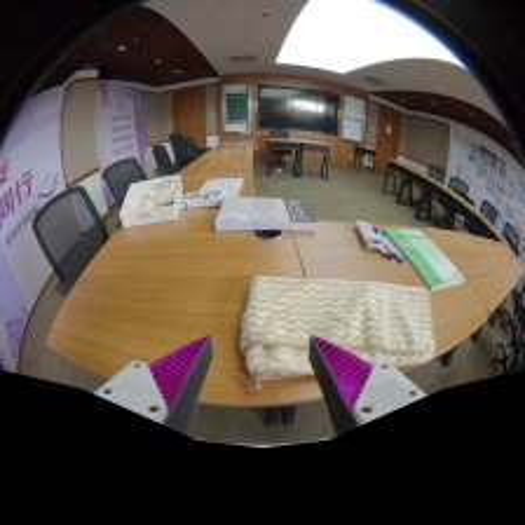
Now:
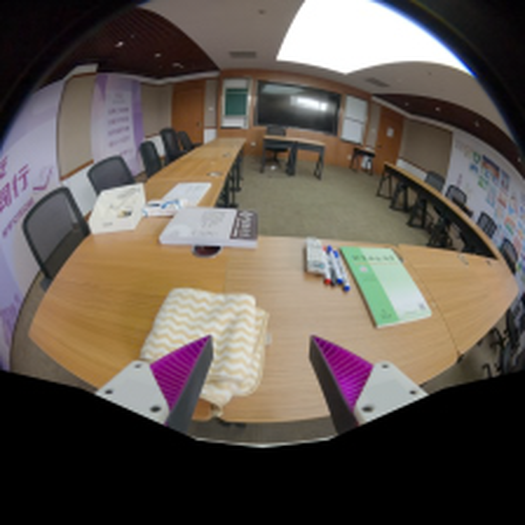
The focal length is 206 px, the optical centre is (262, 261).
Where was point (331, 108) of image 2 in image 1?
[330, 109]
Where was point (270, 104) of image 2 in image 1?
[270, 108]
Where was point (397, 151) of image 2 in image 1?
[396, 147]
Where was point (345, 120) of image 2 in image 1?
[345, 120]
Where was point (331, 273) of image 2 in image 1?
[386, 248]
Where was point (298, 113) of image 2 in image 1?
[298, 116]
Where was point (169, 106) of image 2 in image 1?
[171, 113]
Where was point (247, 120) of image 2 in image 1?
[249, 125]
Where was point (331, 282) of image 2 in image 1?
[388, 255]
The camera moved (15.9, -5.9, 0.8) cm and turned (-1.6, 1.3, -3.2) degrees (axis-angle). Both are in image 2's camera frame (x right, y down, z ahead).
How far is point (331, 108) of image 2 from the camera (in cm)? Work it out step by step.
Match in image 1: (330, 109)
Lens distortion: too large to triangulate
Estimated depth ≈ 424.6 cm
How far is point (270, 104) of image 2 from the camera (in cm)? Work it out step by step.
Match in image 1: (270, 108)
Lens distortion: too large to triangulate
Estimated depth ≈ 422.9 cm
